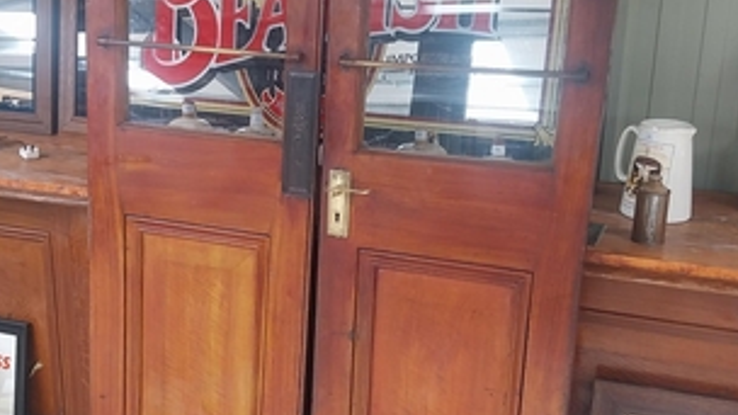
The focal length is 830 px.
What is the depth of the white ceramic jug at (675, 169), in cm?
189.3
